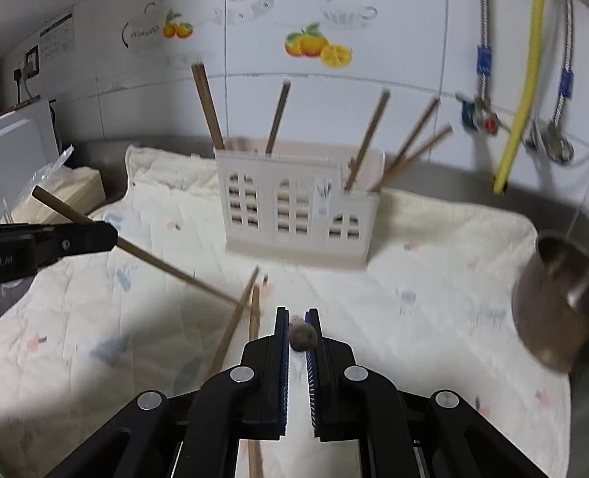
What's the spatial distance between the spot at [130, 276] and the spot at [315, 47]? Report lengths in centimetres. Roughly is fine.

Approx. 41 cm

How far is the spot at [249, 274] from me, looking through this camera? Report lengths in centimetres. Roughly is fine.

Approx. 36 cm

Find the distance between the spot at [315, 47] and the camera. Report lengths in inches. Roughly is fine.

Approx. 14 in

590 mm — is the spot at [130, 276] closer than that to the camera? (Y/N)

Y

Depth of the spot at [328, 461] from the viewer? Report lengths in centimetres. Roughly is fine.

Approx. 18 cm

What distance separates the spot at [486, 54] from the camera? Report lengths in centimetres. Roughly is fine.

Approx. 27 cm

